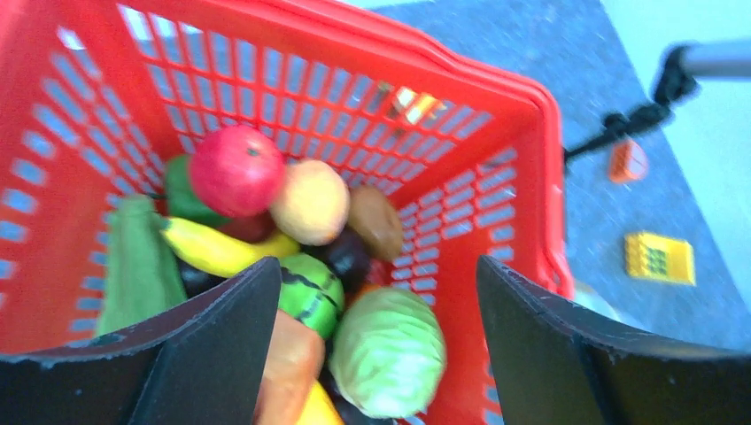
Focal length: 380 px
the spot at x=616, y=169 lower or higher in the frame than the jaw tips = higher
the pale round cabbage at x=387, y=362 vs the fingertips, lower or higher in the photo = lower
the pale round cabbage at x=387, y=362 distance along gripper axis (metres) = 0.009
